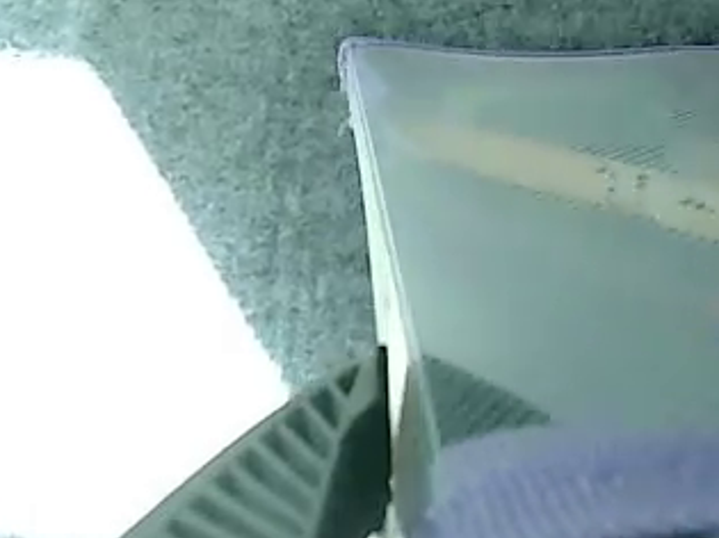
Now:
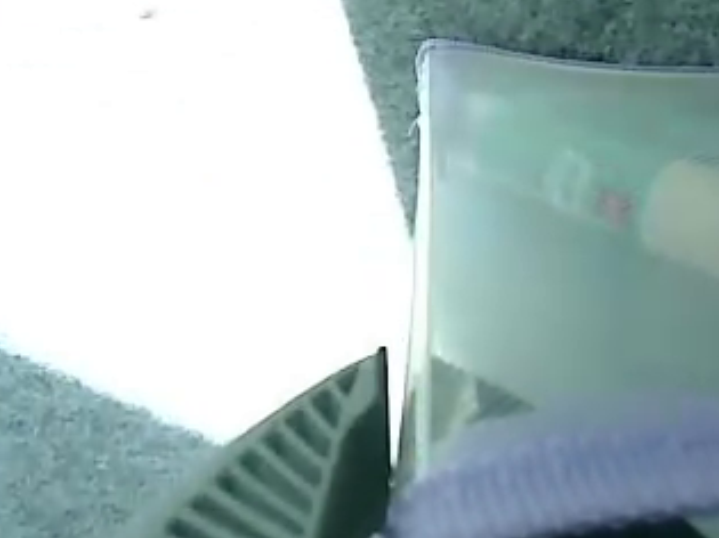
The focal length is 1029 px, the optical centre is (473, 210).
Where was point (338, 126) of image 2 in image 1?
[135, 210]
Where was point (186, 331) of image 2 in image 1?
[36, 450]
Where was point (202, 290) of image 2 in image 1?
[41, 405]
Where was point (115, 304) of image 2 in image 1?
out of view
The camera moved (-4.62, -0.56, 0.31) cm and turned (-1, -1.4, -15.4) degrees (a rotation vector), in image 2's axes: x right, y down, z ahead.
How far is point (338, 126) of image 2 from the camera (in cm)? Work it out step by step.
In image 1: (135, 210)
Lens distortion: small
Without the rotation = (135, 210) rotated by (1, 1.4, 15.4) degrees = (176, 106)
Disparity in x = 176 - 338 = -162 px
Pixels from centre = 176 - 473 = -297 px
Depth = (focal length * move right - pixels from centre * move ahead) / disparity = (1029 * (-4.62) - (-297) * 0.31) / (-162) = (-4753.98 - (-92.07)) / (-162) = -4661.91 / (-162) = 28.8 cm
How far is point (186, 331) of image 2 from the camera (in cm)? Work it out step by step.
In image 1: (36, 450)
Lens distortion: small
Without the rotation = (36, 450) rotated by (1, 1.4, 15.4) degrees = (22, 309)
Disparity in x = 22 - 186 = -164 px
Pixels from centre = 22 - 473 = -451 px
Depth = (focal length * move right - pixels from centre * move ahead) / disparity = (1029 * (-4.62) - (-451) * 0.31) / (-164) = (-4753.98 - (-139.81)) / (-164) = -4614.17 / (-164) = 28.1 cm
